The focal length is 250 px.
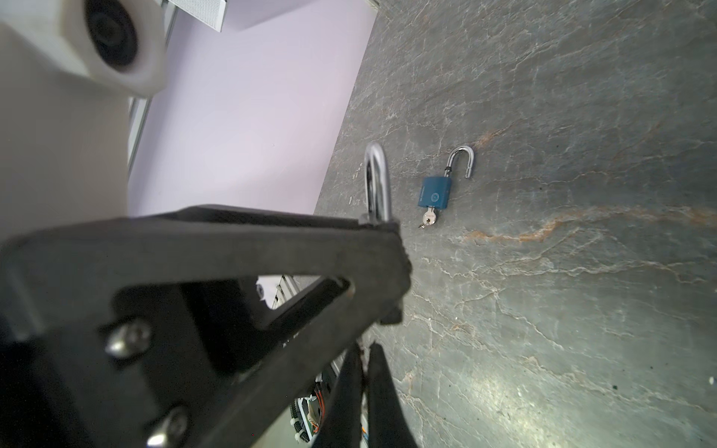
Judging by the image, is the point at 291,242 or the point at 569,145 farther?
the point at 569,145

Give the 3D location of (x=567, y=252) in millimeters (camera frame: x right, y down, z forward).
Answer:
(155, 27, 191)

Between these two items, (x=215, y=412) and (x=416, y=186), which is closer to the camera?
(x=215, y=412)

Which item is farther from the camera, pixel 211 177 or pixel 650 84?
pixel 211 177

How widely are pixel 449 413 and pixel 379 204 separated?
250mm

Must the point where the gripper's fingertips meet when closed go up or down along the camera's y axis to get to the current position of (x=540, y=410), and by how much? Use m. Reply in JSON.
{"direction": "down", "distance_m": 0.081}

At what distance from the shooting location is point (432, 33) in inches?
15.81

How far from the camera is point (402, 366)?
293 millimetres

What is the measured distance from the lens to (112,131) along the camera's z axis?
3.46 inches

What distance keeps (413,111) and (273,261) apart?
0.384m

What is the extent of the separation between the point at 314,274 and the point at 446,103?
338 mm

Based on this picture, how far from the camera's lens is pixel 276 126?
0.602 meters

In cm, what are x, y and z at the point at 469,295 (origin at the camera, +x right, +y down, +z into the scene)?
(10.4, 7.3, 24.7)

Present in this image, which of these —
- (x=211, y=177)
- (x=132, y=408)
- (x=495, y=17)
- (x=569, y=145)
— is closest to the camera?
(x=132, y=408)

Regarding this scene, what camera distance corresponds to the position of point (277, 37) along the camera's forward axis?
1.887 ft

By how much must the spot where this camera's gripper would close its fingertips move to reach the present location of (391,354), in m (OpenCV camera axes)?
(0.037, 0.110, 0.215)

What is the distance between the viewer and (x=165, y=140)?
516mm

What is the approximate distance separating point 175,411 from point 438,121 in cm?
35.8

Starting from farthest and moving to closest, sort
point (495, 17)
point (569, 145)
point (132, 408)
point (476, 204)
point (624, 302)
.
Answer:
point (495, 17)
point (476, 204)
point (569, 145)
point (624, 302)
point (132, 408)

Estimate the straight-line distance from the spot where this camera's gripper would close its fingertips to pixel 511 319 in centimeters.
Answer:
17.5

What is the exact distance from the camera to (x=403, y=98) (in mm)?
424

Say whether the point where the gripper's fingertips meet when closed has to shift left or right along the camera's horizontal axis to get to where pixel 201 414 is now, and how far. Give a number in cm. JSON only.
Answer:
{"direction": "left", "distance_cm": 3.9}

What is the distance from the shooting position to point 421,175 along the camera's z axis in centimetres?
34.2

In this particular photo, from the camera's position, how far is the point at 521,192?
230 millimetres

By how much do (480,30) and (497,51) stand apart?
52 millimetres

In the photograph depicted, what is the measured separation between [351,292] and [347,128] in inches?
22.36

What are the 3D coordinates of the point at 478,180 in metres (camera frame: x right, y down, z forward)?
(0.124, -0.035, 0.270)
